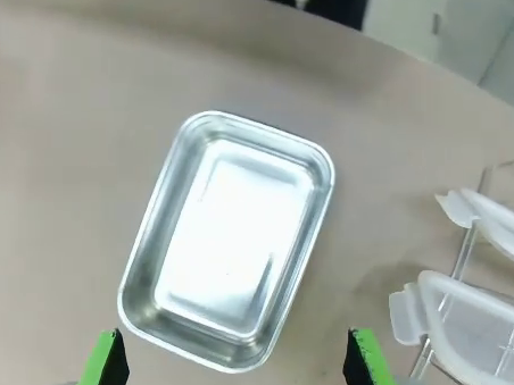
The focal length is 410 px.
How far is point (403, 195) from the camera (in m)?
0.34
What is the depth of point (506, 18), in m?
1.12
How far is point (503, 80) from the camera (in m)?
1.11
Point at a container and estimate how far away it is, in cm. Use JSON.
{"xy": [226, 235], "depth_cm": 35.8}
